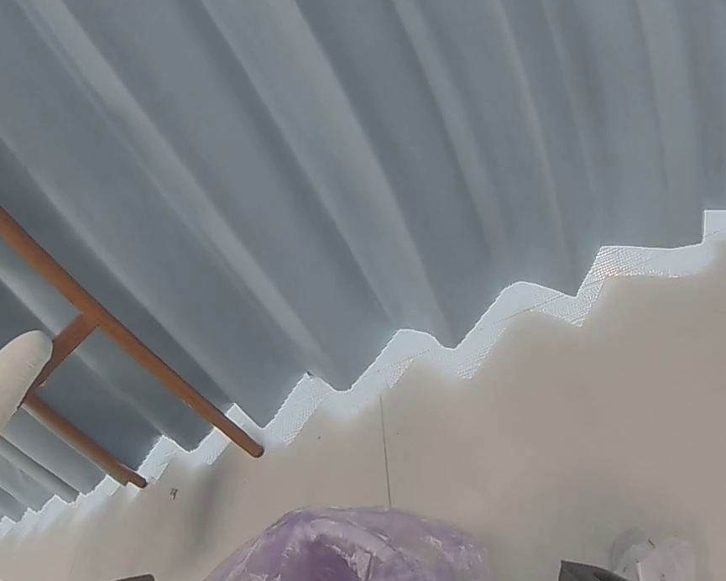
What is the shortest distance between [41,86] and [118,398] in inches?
22.86

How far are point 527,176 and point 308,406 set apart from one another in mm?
550

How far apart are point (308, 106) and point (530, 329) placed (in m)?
0.473

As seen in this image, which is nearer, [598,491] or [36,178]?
[598,491]

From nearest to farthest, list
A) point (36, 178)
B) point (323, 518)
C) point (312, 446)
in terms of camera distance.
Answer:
point (323, 518)
point (36, 178)
point (312, 446)

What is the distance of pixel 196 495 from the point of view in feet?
2.485

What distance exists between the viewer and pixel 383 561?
9.45 inches

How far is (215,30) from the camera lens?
1.683 ft

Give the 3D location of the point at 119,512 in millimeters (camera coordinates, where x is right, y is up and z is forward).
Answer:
(-567, -490, 833)

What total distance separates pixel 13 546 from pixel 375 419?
1257 millimetres

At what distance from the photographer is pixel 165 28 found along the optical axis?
482 millimetres

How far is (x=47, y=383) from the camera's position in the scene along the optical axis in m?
0.725

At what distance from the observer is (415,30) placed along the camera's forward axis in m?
0.526

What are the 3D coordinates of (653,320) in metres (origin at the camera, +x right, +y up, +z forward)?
(0.430, -0.031, 0.574)

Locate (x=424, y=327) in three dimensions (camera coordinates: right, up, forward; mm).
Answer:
(103, -60, 725)

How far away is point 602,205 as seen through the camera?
652 millimetres

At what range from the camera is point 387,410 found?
0.702 meters

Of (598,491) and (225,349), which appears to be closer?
(598,491)

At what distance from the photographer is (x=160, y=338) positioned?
0.678m

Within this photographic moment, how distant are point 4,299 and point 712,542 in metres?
1.071

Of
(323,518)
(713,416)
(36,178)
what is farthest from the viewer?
(36,178)

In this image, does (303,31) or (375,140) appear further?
(375,140)

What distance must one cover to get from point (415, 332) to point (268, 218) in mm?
331
